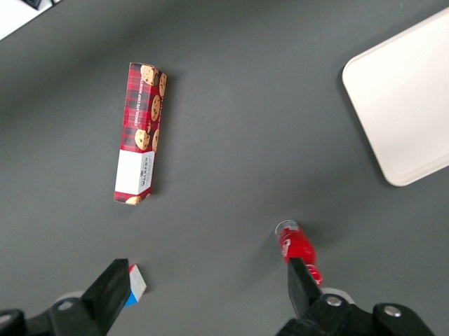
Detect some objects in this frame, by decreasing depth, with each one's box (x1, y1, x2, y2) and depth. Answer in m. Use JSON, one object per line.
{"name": "white tray", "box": [342, 8, 449, 186], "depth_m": 0.507}
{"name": "red bottle", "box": [275, 220, 323, 286], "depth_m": 0.484}
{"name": "red cookie box", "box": [114, 63, 167, 205], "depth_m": 0.439}

